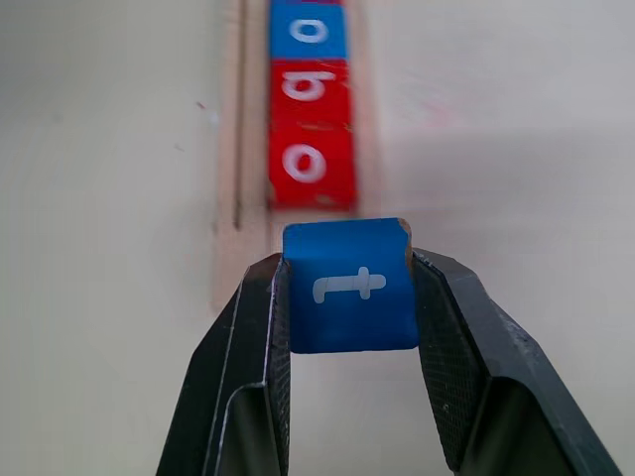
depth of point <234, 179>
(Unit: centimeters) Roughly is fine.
About 13 centimeters.
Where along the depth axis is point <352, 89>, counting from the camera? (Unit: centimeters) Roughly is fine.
Close to 15 centimeters.
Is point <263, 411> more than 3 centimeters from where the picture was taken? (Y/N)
Y.
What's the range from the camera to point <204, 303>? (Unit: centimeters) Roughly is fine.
Maybe 12 centimeters.
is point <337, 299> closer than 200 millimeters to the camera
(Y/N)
Y.
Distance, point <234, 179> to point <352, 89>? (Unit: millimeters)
The distance is about 56 millimeters.
